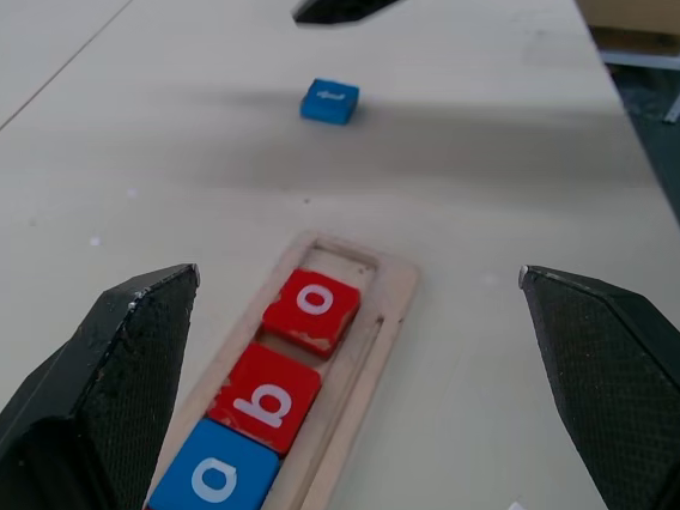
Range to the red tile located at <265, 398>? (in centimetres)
16.4 cm
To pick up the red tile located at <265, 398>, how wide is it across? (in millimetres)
30 mm
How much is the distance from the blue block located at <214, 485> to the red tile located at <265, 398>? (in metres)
0.032 m
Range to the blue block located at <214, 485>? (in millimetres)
145 mm
